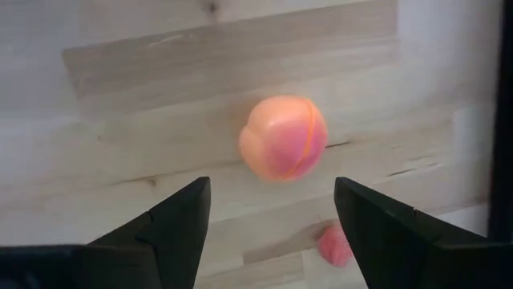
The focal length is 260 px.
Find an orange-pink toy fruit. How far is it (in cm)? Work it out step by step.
Pixel: (284, 133)
Opposite edges: (240, 138), (326, 138)
Apparent size = 326 - 240 = 86 px
Real size: about 5.0 cm
Depth = focal length * real size / apparent size = 260 * 5.0 / 86 = 15.1 cm
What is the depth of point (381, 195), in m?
0.088
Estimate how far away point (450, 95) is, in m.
0.197
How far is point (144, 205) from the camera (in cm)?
18.4
